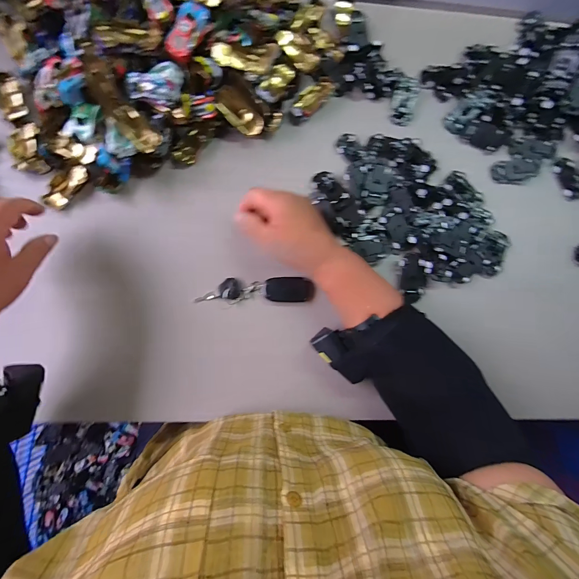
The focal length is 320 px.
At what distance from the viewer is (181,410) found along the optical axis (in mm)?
371

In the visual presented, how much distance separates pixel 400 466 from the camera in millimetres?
253

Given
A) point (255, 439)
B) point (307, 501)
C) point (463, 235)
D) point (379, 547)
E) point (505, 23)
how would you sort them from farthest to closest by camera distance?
1. point (505, 23)
2. point (463, 235)
3. point (255, 439)
4. point (307, 501)
5. point (379, 547)

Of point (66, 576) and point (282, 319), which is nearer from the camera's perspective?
point (66, 576)

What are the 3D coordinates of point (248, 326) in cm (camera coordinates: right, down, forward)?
(-5.3, 4.7, 40.4)

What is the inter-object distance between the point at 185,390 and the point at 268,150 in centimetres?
33.3

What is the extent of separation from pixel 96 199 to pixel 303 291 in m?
0.288

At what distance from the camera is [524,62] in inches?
17.95

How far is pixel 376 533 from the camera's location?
0.658 feet

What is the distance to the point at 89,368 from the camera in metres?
0.360

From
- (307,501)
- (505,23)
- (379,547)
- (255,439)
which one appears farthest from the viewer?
(505,23)

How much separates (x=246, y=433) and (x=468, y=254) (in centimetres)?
36.1

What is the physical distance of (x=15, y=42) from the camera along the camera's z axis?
1.336ft

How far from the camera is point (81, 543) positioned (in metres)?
0.225

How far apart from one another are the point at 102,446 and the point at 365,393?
2.924 ft

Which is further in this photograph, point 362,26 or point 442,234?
point 362,26

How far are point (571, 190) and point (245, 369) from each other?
538mm

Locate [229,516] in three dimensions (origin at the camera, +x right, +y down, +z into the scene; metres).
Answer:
(-0.039, 0.147, 0.204)

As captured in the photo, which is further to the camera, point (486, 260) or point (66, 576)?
point (486, 260)

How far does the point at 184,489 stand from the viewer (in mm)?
220

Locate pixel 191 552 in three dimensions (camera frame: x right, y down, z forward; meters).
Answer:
(-0.058, 0.154, 0.185)

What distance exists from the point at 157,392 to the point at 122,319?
0.097 meters

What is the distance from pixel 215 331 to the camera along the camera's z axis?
39.6cm
